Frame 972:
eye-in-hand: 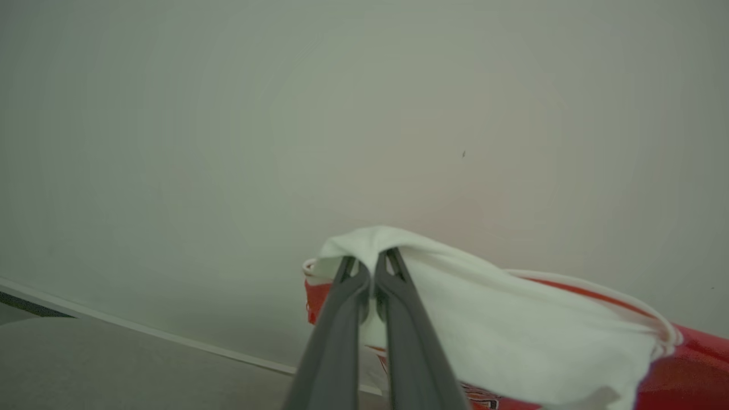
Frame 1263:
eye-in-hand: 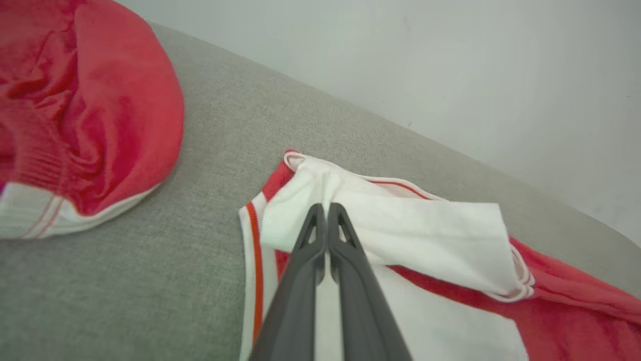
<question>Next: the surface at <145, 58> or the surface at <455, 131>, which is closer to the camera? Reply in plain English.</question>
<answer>The surface at <145, 58> is closest.</answer>
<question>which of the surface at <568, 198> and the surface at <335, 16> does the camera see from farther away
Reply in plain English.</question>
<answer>That's the surface at <568, 198>.</answer>
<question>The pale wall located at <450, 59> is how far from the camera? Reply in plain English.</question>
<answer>Around 49.7cm.</answer>
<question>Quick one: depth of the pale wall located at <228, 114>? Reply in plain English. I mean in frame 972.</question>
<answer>I'd say 33.2cm.</answer>
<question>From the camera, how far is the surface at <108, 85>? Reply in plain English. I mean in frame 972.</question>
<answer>The surface at <108, 85> sits about 32.6cm away.</answer>
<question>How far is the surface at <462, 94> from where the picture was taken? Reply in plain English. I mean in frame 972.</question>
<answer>Maybe 31.5cm.</answer>
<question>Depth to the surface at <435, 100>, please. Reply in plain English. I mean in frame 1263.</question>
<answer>Somewhere near 55.9cm.</answer>
